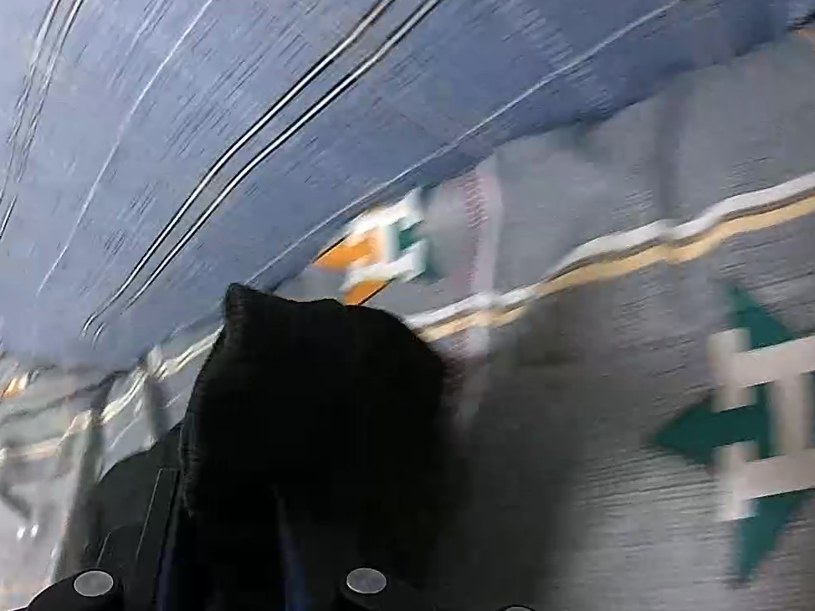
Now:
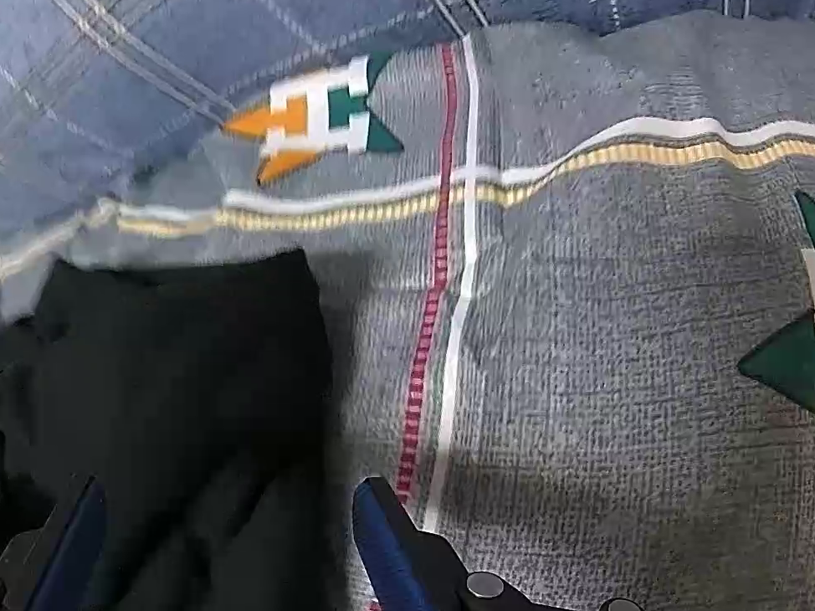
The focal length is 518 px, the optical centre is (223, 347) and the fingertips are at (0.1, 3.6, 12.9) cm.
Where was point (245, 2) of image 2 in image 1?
[310, 167]
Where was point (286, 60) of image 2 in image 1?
[355, 202]
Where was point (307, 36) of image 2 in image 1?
[364, 183]
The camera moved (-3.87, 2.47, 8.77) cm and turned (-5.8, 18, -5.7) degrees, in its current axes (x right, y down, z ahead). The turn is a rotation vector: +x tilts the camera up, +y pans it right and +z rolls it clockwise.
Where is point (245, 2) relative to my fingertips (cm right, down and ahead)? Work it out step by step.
Same point in image 1: (310, 167)
Lens distortion: too large to triangulate
Estimated depth: about 21.6 cm
Right of the camera: about 1.1 cm
Down from the camera: about -17.2 cm
From the fingertips = (right, down, depth) - fingertips = (1.1, -17.2, 21.6) - (0.1, 3.6, 12.9) = (1.0, -20.8, 8.7) cm
Between the fingers? no
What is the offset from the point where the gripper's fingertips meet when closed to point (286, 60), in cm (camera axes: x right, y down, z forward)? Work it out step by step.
Same point in image 1: (355, 202)
Lens distortion: too large to triangulate
Estimated depth: about 24.2 cm
Right of the camera: about 3.3 cm
Down from the camera: about -15.2 cm
From the fingertips = (right, down, depth) - fingertips = (3.3, -15.2, 24.2) - (0.1, 3.6, 12.9) = (3.2, -18.8, 11.3) cm
Between the fingers? no
